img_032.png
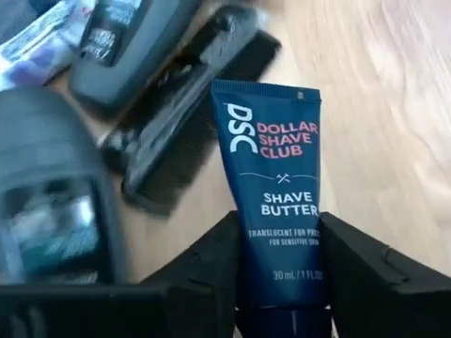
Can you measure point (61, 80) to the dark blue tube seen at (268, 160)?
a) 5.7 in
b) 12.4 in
a) 5.7 in

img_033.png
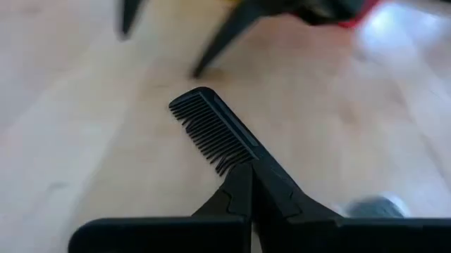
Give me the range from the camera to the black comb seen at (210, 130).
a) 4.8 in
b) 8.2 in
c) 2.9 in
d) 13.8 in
a) 4.8 in

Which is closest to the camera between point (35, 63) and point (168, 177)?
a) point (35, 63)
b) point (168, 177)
b) point (168, 177)

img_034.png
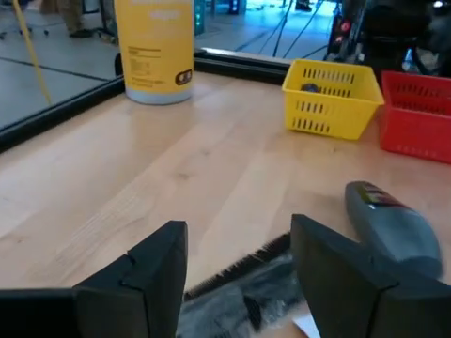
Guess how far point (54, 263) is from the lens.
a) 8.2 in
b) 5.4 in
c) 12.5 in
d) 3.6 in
a) 8.2 in

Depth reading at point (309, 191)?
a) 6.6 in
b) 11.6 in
b) 11.6 in

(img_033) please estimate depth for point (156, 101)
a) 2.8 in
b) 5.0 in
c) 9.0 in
b) 5.0 in

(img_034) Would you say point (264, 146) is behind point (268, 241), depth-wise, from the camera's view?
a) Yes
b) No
a) Yes

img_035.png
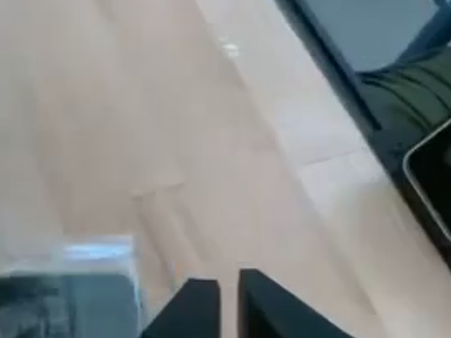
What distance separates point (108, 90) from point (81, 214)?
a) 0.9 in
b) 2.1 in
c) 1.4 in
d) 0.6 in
b) 2.1 in

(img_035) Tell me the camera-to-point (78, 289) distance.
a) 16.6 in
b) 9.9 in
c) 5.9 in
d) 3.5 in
c) 5.9 in

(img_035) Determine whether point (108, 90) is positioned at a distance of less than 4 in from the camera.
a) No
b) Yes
a) No

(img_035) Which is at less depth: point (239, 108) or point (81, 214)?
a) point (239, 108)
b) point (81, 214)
b) point (81, 214)

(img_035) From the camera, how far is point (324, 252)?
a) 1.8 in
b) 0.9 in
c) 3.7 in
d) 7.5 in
d) 7.5 in

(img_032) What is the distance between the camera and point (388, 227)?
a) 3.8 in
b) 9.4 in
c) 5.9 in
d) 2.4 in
c) 5.9 in

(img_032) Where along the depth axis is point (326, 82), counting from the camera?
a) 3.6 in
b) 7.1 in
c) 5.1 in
b) 7.1 in

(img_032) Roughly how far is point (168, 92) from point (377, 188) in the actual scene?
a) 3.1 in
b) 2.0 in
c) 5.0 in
c) 5.0 in

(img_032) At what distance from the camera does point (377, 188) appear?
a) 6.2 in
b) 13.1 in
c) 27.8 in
a) 6.2 in

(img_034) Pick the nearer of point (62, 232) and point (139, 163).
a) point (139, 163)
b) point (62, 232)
b) point (62, 232)

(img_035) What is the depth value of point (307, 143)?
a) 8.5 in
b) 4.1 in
a) 8.5 in

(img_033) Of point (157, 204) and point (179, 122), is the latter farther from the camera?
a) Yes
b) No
a) Yes

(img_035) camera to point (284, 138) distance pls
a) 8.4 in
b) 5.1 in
a) 8.4 in

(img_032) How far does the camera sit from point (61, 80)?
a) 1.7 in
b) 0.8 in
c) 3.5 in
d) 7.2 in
d) 7.2 in

